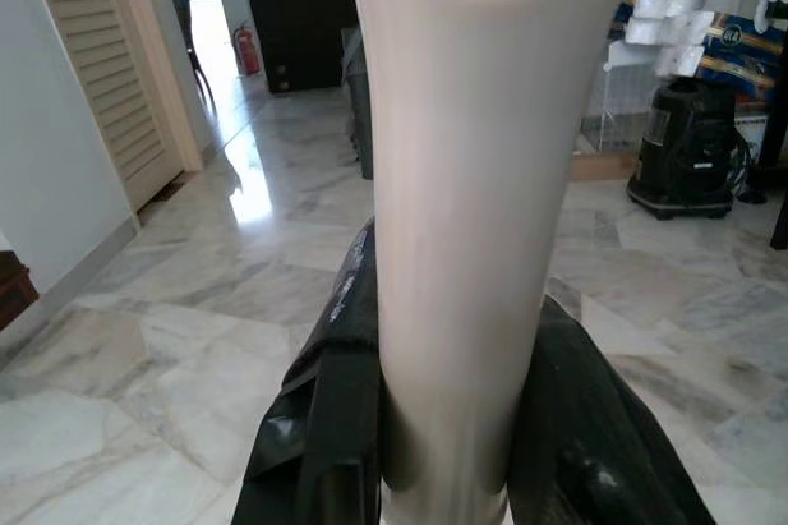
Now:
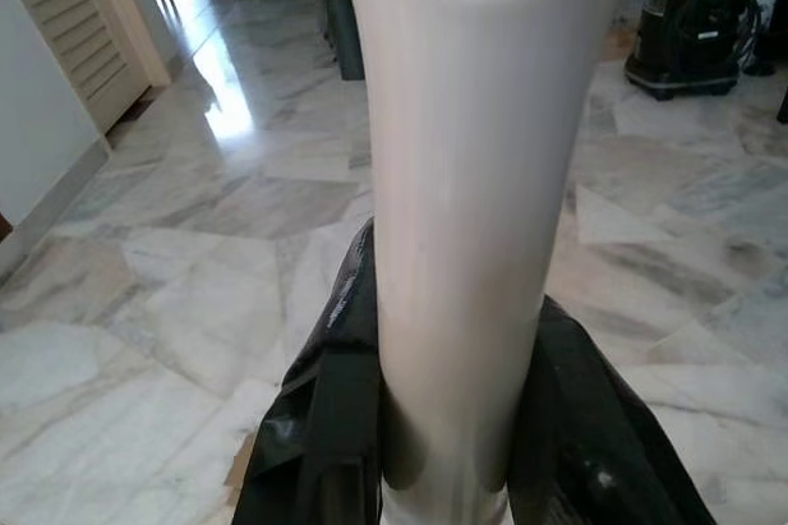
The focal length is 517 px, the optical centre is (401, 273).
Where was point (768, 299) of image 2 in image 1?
[769, 421]
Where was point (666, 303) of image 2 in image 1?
[668, 418]
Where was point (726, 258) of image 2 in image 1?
[727, 377]
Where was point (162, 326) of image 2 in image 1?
[172, 404]
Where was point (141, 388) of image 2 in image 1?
[144, 468]
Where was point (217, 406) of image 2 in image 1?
[219, 492]
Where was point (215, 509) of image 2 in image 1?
out of view
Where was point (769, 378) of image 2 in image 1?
[774, 504]
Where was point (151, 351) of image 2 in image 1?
[158, 430]
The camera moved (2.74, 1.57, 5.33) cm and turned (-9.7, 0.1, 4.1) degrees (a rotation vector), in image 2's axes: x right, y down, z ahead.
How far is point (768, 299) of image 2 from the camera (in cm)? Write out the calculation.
Same point in image 1: (769, 421)
Lens distortion: small
Without the rotation = (769, 421) rotated by (9.7, -0.1, -4.1) degrees = (763, 304)
Disparity in x = 763 - 768 = -5 px, too small to triangulate
Estimated depth: about 98.0 cm
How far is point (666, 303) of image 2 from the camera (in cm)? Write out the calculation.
Same point in image 1: (668, 418)
Lens distortion: small
Without the rotation = (668, 418) rotated by (9.7, -0.1, -4.1) degrees = (665, 308)
Disparity in y = 308 - 303 = 5 px, too small to triangulate
Estimated depth: about 101.2 cm
